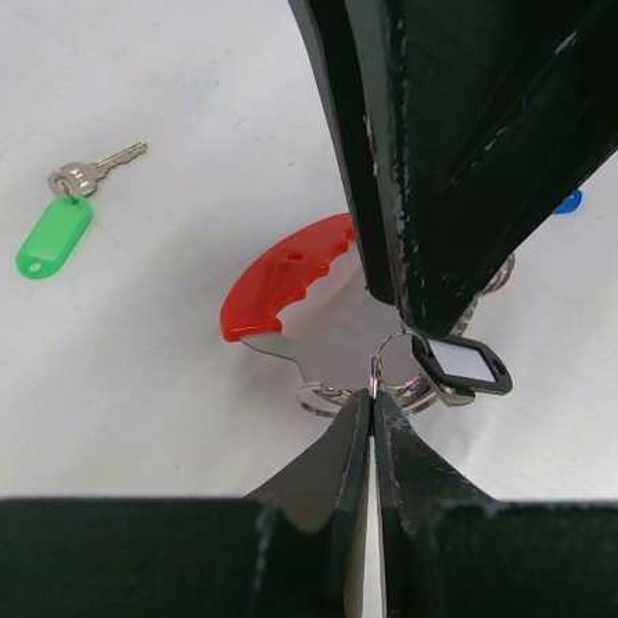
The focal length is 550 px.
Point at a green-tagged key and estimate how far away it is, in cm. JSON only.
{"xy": [64, 222], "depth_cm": 26.4}
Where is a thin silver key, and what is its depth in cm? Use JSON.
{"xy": [76, 179], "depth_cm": 27.9}
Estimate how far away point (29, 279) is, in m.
0.254
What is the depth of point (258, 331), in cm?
18.9
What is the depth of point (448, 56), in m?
0.096
